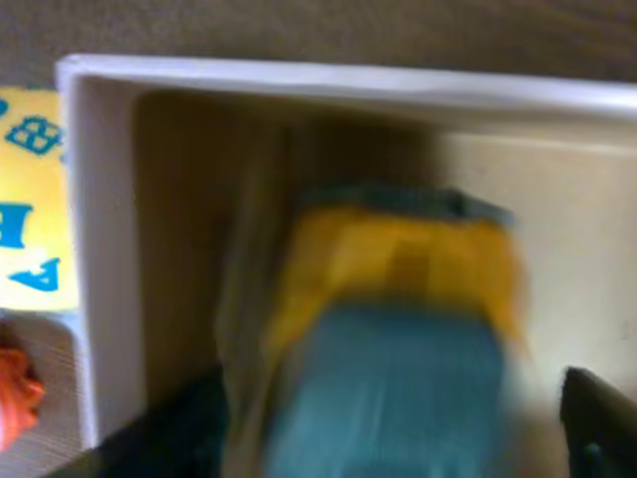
<question>Would the yellow ball take up less of the picture if it were relocated to the orange toy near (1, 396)'s position?</question>
<answer>yes</answer>
<question>On which side should I place a label so it sits over the orange toy, right or left?</question>
<answer>left</answer>
<question>When rendering a z-buffer whose values increase with distance from the camera, which has the smaller value, the orange toy or the yellow ball?</question>
<answer>the yellow ball</answer>
<question>Which side of the yellow ball is its near side to the gripper, left or right, as the camera sees it?</question>
<answer>right</answer>
<question>To approach the yellow ball, should a gripper at the image's centre head right or left in the picture?</question>
<answer>left</answer>
<question>If a hand at the photo's centre retreats from the orange toy, does it go right or left?</question>
<answer>right</answer>
